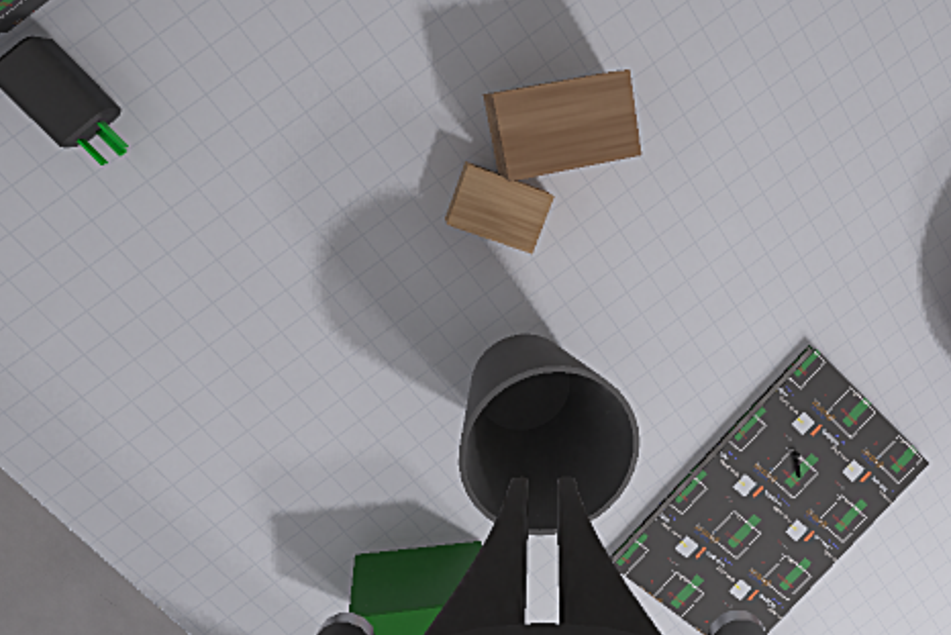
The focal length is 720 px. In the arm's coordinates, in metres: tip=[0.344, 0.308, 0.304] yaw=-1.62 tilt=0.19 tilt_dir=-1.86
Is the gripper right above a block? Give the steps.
Block: pixel (498, 209)
Spot straight below the gripper: (449, 227)
Gap right in the picture ≈ 0.025 m
Gap up in the picture ≈ 0.012 m
Picture right, in the arm's axes = (cos(yaw), sin(yaw)) = (cos(-1.62), sin(-1.62)) = (-0.049, -0.999)
Picture up, in the arm's axes = (-sin(yaw), cos(yaw)) = (0.999, -0.049)
Move = gap right × picture right + gap up × picture up = 0.025 × (-0.049, -0.999) + 0.012 × (0.999, -0.049) = (0.011, -0.026) m
Target = tip + move = (0.344, 0.308) + (0.011, -0.026) = (0.355, 0.282) m
Distance to move = √(0.011² + (-0.026)²) = 0.028 m
Lined up (within 0.02 m)? 0.028 ≥ 0.02, so no
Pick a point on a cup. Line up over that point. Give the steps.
Cup: pixel (543, 431)
Spot straight below the gripper: (449, 227)
Gap right in the picture ≈ 0.052 m
Gap up in the picture ≈ -0.125 m
Picture right, in the arm's axes = (cos(yaw), sin(yaw)) = (cos(-1.62), sin(-1.62)) = (-0.049, -0.999)
Picture up, in the arm's axes = (-sin(yaw), cos(yaw)) = (0.999, -0.049)
Move = gap right × picture right + gap up × picture up = 0.052 × (-0.049, -0.999) + (-0.125) × (0.999, -0.049) = (-0.127, -0.046) m
Target = tip + move = (0.344, 0.308) + (-0.127, -0.046) = (0.217, 0.262) m
Distance to move = √((-0.127)² + (-0.046)²) = 0.135 m
Lined up already (within 0.02 m)? 0.135 ≥ 0.02, so no
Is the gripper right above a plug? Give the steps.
Plug: pixel (58, 94)
Spot straight below the gripper: (449, 227)
Gap right in the picture ≈ -0.178 m
Gap up in the picture ≈ 0.070 m
Picture right, in the arm's axes = (cos(yaw), sin(yaw)) = (cos(-1.62), sin(-1.62)) = (-0.049, -0.999)
Picture up, in the arm's axes = (-sin(yaw), cos(yaw)) = (0.999, -0.049)
Move = gap right × picture right + gap up × picture up = -0.178 × (-0.049, -0.999) + 0.070 × (0.999, -0.049) = (0.079, 0.174) m
Target = tip + move = (0.344, 0.308) + (0.079, 0.174) = (0.423, 0.482) m
Distance to move = √(0.079² + 0.174²) = 0.191 m
Lined up (within 0.02 m)? 0.191 ≥ 0.02, so no
